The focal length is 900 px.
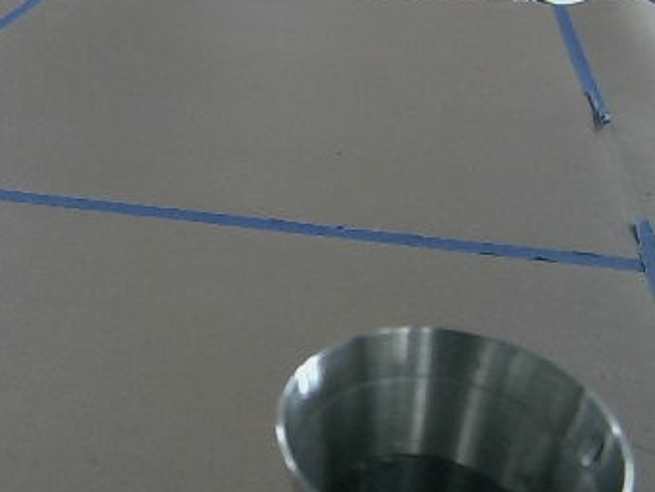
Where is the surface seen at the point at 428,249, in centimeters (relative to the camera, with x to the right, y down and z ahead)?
(4.4, 0.2, 39.6)

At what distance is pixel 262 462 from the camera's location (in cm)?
27.7

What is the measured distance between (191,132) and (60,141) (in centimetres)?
7.0

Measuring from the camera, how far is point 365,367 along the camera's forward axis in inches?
5.49

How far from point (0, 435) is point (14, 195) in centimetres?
16.6

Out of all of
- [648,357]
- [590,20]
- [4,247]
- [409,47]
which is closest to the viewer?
[648,357]

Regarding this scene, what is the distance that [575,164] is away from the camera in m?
0.48

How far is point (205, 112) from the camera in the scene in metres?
0.51

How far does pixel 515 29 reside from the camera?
673 millimetres

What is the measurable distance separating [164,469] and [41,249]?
0.473 feet

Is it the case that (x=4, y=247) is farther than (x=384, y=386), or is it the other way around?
(x=4, y=247)

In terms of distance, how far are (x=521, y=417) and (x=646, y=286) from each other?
26.1 cm

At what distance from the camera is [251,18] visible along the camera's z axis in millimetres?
672

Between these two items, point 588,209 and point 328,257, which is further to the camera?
point 588,209

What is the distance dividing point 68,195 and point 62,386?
0.463 feet

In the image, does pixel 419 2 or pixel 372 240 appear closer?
pixel 372 240

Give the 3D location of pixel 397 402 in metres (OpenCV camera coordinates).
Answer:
(0.011, 0.025, 0.143)

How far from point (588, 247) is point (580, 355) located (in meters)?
0.08

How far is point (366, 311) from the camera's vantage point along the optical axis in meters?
0.35

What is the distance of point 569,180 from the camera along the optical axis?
0.46 meters

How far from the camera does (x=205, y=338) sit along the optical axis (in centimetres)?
33.1

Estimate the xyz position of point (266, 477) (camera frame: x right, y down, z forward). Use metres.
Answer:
(-0.019, 0.071, 0.272)

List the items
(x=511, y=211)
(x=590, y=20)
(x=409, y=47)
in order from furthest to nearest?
(x=590, y=20)
(x=409, y=47)
(x=511, y=211)
